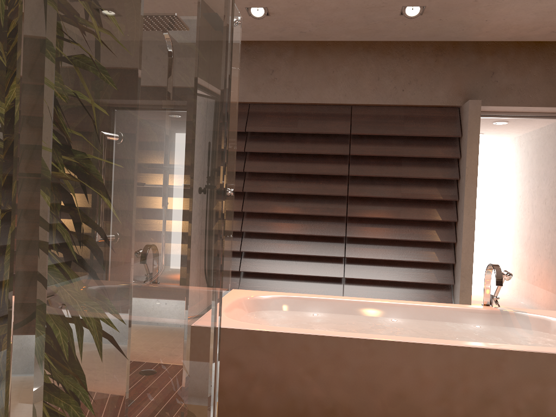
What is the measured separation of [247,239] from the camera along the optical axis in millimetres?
4602

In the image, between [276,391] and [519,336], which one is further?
[519,336]

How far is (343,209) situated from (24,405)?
430cm

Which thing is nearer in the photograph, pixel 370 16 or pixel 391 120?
pixel 370 16

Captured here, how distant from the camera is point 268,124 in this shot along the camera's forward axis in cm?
455

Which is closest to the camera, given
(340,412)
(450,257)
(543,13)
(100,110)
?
(100,110)

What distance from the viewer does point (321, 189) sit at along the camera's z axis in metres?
4.47

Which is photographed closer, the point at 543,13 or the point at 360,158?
the point at 543,13

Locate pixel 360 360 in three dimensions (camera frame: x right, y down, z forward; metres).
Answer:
(0.35, 0.64, 2.04)

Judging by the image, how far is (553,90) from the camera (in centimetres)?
426

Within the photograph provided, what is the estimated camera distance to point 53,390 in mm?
231

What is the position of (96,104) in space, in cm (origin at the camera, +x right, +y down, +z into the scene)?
(-10, -6, 26)

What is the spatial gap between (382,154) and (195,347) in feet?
13.4

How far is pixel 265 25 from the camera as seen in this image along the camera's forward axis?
3.95 meters

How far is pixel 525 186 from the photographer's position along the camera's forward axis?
457cm

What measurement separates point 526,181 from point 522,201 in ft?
0.65

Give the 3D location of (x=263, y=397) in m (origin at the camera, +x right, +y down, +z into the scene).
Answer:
(-0.06, 0.82, 2.10)

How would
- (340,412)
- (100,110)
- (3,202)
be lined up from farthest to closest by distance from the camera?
(340,412)
(100,110)
(3,202)

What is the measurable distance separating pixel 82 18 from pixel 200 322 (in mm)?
319

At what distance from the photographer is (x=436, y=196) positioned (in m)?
4.33

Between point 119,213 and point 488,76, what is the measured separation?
4655 millimetres

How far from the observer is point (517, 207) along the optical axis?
4579 millimetres

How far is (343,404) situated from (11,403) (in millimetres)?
2016
